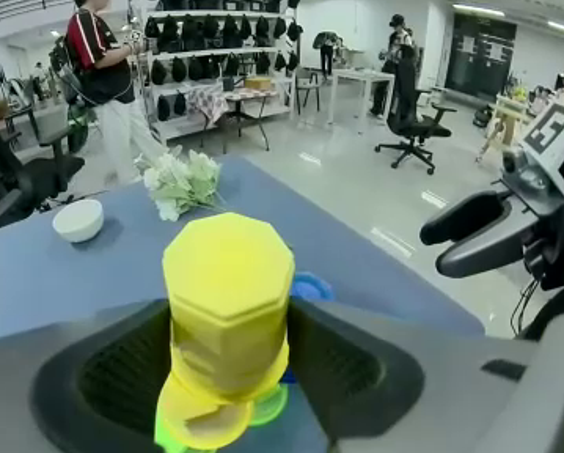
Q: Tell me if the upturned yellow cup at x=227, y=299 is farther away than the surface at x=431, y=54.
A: No.
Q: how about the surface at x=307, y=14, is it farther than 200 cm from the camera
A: Yes.
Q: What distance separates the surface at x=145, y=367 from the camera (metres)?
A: About 0.086 m.
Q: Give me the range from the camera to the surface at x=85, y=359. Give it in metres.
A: About 0.052 m.
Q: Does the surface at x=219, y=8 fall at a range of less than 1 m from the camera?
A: No.
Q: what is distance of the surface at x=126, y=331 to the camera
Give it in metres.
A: About 0.072 m.
